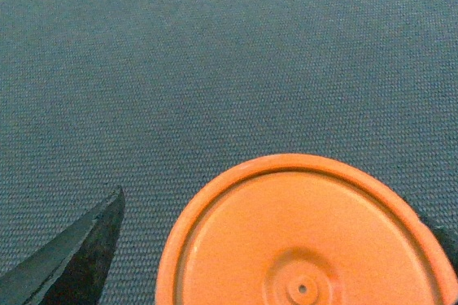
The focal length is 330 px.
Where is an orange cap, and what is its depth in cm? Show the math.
Pixel: (290, 237)
Endpoints: (169, 236), (433, 236)
Apparent span = 433 - 169 = 264 px
Real span ~ 5.5 cm
Depth = focal length * real span / apparent span = 330 * 5.5 / 264 = 6.9 cm
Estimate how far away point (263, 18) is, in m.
0.206
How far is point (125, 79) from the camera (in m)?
0.184
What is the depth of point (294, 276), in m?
0.065
